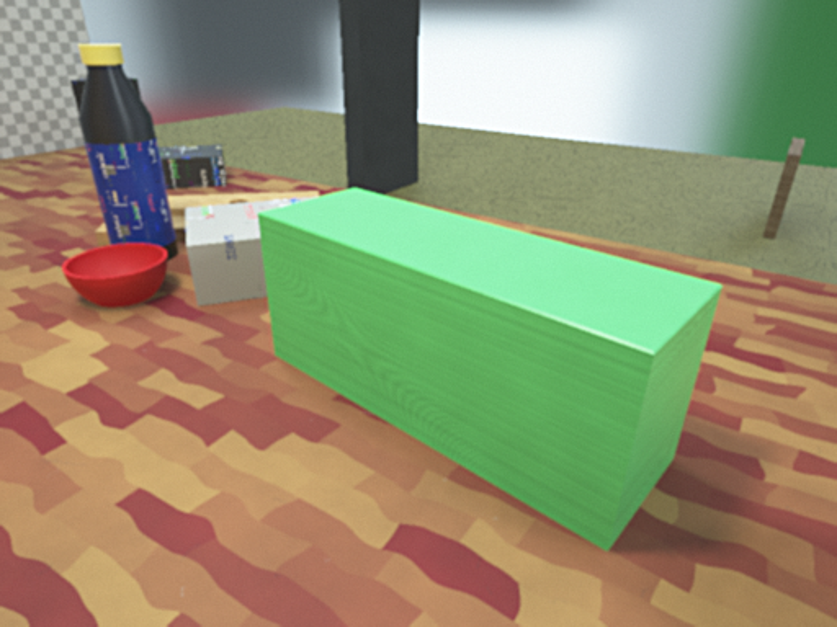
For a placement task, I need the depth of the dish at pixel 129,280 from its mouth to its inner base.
Approximately 0.023 m.
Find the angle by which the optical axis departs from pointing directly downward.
Approximately 63 degrees.
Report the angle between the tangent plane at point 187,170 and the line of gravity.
Approximately 0 degrees.
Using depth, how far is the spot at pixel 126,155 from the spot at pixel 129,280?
Approximately 0.117 m.
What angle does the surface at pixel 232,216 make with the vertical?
Approximately 90 degrees.
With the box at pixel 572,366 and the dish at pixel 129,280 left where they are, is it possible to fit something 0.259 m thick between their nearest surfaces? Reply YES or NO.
NO.
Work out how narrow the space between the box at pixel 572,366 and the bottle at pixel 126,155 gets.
Approximately 0.208 m.
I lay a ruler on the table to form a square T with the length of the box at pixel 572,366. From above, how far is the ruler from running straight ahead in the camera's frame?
Approximately 42 degrees.
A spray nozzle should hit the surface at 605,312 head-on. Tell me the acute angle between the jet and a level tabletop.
Approximately 90 degrees.
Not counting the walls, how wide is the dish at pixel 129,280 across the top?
Approximately 0.068 m.
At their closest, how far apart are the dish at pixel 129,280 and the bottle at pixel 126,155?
Approximately 0.023 m.
